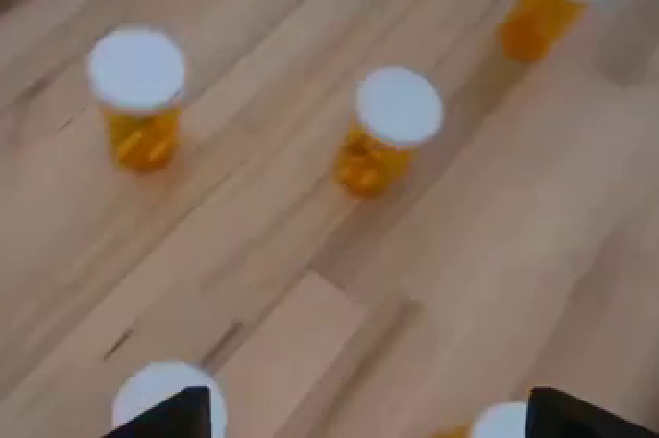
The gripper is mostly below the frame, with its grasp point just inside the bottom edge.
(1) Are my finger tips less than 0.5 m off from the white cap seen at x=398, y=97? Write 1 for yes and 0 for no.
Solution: 1
